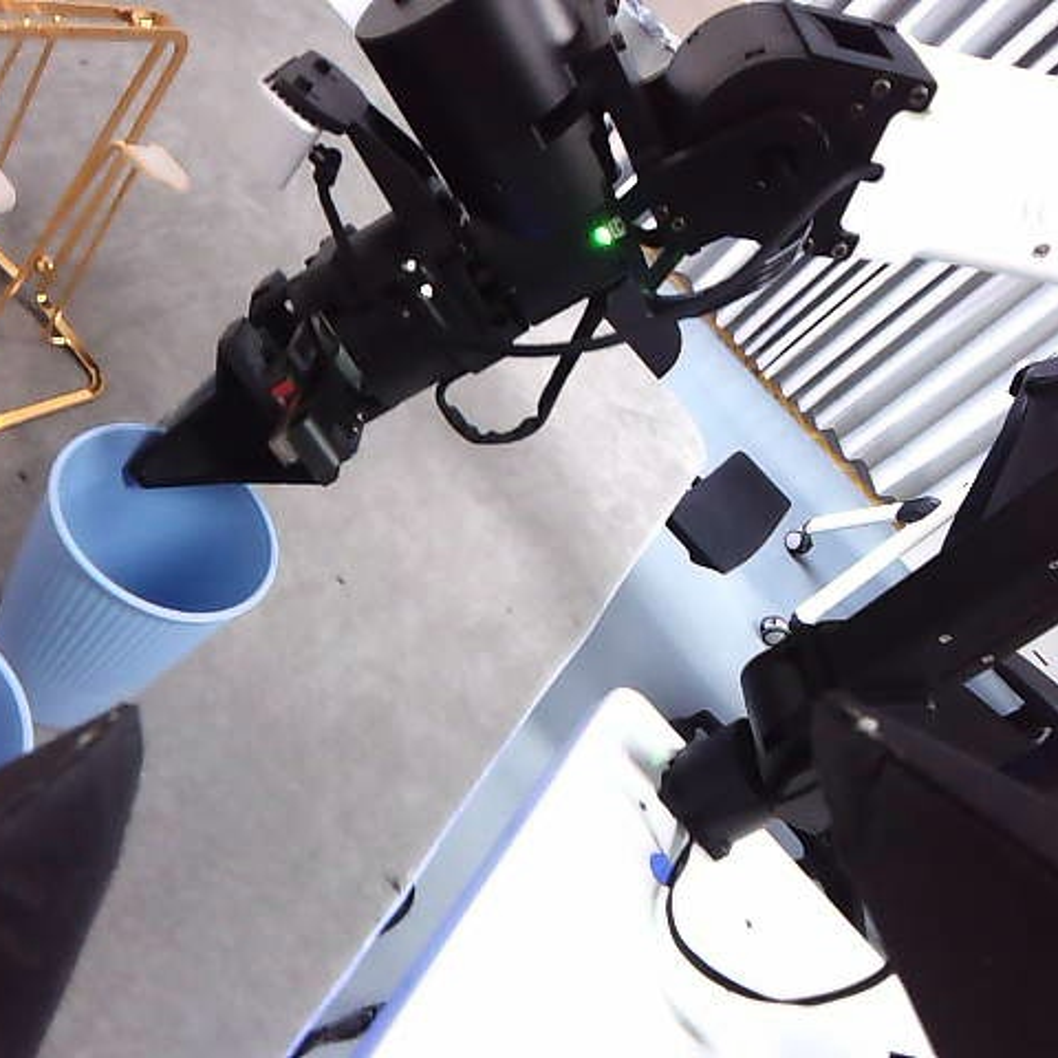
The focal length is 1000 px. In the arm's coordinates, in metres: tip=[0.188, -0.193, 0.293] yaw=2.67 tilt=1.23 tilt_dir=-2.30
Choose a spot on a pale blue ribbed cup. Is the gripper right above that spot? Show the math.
Pale blue ribbed cup: pixel (126, 616)
Going straight down, the gripper lands: below the image
Error right in the image ≈ -0.014 m
Error up in the image ≈ 0.143 m
Image right, in the arm's axes = (cos(yaw), sin(yaw)) = (cos(2.67), sin(2.67)) = (-0.891, 0.454)
Image up, in the arm's axes = (-sin(yaw), cos(yaw)) = (-0.454, -0.891)
Move = error right × image right + error up × image up = -0.014 × (-0.891, 0.454) + 0.143 × (-0.454, -0.891) = (-0.052, -0.134) m
Target = tip + move = (0.188, -0.193) + (-0.052, -0.134) = (0.136, -0.327) m
Distance to move = √((-0.052)² + (-0.134)²) = 0.144 m
Lined up (within 0.02 m)? 0.144 ≥ 0.02, so no
